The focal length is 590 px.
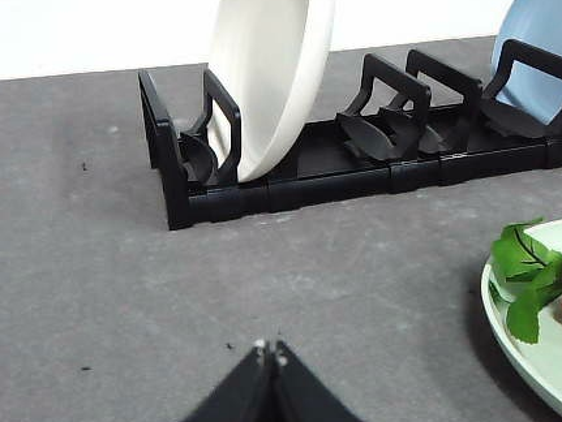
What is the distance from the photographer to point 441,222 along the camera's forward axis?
0.42m

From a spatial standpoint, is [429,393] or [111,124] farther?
[111,124]

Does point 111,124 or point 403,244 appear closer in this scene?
point 403,244

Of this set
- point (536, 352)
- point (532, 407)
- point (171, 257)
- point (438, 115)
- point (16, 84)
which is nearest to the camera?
point (532, 407)

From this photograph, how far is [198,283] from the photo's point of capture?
357 millimetres

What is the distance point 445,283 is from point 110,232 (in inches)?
8.86

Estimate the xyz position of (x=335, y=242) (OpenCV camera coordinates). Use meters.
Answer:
(0.037, 0.022, 0.397)

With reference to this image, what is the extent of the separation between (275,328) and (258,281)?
4.4 cm

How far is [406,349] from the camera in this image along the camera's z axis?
0.31m

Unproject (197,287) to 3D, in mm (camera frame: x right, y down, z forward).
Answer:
(-50, 46, 355)

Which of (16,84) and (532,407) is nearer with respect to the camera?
(532,407)

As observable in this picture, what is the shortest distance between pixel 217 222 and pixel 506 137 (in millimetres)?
273

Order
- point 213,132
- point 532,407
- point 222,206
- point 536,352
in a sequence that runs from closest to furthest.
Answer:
point 532,407, point 536,352, point 222,206, point 213,132

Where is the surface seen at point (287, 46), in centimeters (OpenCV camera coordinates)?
(0.5, -11.7, 42.7)

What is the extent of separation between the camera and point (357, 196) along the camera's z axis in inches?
17.79

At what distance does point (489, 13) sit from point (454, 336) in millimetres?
699

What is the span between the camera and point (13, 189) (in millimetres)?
462

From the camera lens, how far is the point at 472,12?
87.5 centimetres

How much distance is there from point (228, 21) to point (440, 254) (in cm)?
26.1

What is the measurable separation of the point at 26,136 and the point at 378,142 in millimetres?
324

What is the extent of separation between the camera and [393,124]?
0.53 meters

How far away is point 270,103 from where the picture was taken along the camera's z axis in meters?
0.43

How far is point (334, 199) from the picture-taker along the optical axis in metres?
0.45
